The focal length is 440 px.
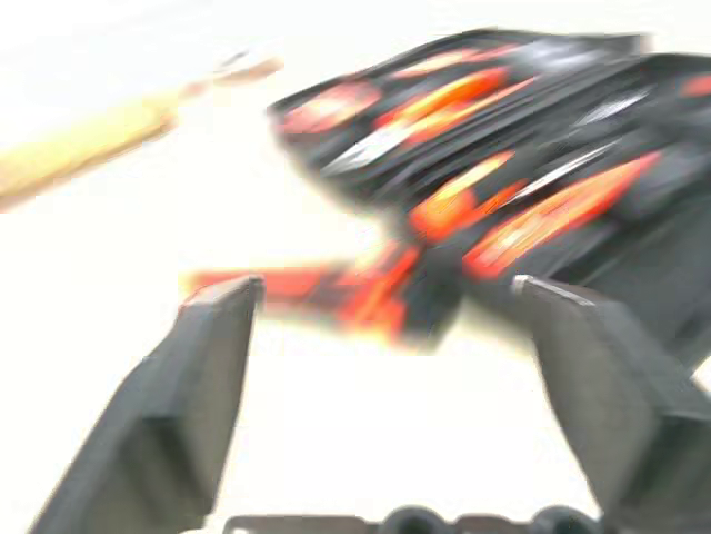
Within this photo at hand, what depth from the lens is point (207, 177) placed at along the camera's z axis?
329 mm

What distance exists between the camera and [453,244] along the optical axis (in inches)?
7.34

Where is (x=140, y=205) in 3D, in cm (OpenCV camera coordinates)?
(-15.4, -4.6, 31.1)

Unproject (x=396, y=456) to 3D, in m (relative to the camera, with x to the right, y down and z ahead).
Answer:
(0.014, 0.062, 0.144)

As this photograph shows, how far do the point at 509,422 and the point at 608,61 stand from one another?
0.890 ft

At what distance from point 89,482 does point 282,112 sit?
28.0cm

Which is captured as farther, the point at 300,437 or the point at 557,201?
the point at 557,201

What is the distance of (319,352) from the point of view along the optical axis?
0.182 m

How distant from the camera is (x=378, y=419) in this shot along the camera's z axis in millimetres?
155

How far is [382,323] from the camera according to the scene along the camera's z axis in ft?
0.560

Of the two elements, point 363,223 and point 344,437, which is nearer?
point 344,437

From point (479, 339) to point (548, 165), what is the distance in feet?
0.351

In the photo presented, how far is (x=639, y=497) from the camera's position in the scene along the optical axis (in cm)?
8.4

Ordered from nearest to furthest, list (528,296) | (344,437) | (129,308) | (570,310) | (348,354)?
(570,310) → (528,296) → (344,437) → (348,354) → (129,308)

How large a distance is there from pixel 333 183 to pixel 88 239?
0.564ft

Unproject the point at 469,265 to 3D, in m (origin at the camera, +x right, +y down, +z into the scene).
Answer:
(0.045, -0.001, 0.173)

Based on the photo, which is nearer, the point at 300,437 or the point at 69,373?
the point at 300,437

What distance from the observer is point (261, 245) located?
248 millimetres

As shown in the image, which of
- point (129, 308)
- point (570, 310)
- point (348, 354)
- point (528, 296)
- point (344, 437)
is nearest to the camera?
point (570, 310)

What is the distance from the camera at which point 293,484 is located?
0.468 feet

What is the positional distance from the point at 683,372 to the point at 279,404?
13.0cm

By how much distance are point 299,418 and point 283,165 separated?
212 mm

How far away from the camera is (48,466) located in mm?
163
